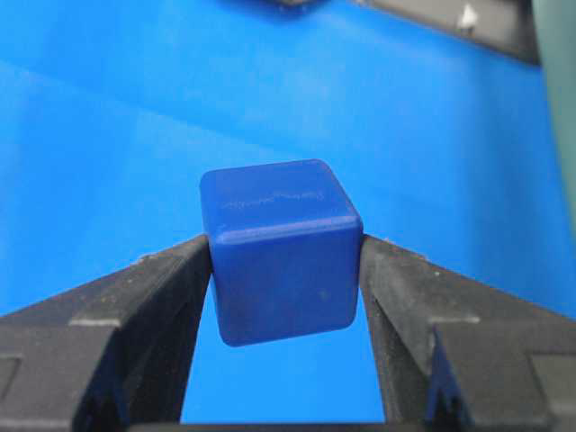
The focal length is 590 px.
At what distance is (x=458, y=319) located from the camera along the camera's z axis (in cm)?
9.0

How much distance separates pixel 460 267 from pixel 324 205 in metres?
0.295

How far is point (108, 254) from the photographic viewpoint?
35.0 cm

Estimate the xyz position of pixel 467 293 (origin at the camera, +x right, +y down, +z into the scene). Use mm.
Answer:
(32, 12, 101)

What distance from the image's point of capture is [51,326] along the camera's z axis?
0.087 m

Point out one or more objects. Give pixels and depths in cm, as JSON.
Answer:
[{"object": "blue block", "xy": [280, 247], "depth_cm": 13.8}]

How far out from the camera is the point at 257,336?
151mm

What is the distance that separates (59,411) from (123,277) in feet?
0.128

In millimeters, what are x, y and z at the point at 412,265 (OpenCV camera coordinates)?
(26, 9, 120)

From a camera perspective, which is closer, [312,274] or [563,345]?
[563,345]

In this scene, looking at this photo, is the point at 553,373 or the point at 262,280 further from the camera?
the point at 262,280

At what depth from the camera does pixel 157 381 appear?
12.1 cm

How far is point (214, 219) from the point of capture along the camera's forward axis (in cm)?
14.2

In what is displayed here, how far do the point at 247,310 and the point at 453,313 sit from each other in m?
0.065

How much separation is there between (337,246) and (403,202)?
29.3cm

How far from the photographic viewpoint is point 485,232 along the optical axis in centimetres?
43.5

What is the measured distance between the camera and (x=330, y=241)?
14.1 centimetres

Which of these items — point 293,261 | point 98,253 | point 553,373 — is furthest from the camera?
point 98,253
